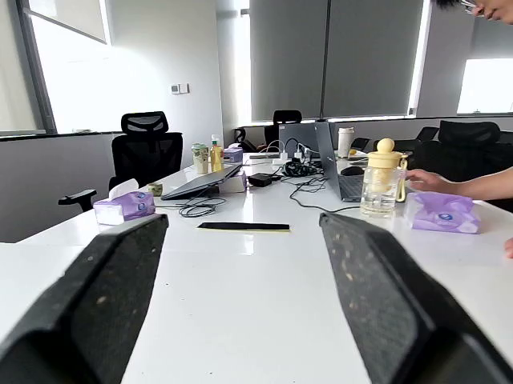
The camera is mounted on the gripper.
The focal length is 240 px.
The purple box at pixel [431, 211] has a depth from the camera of 20 inches.
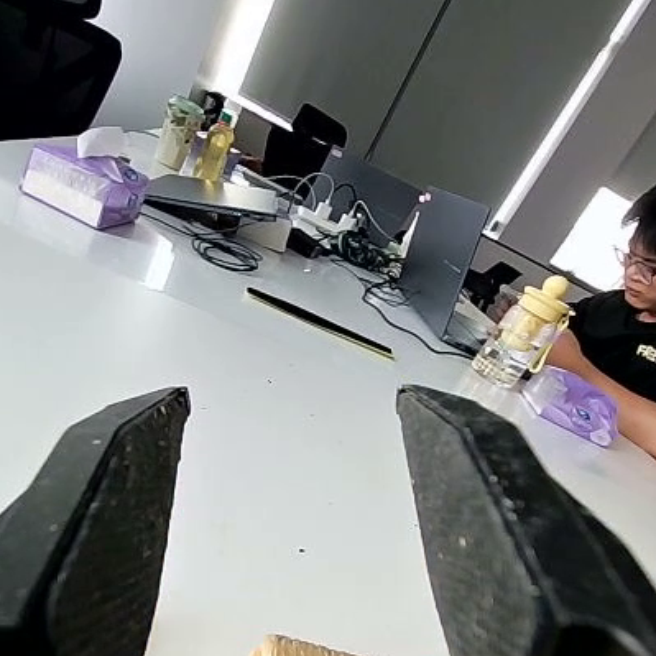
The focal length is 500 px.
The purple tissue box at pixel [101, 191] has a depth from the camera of 22 inches.
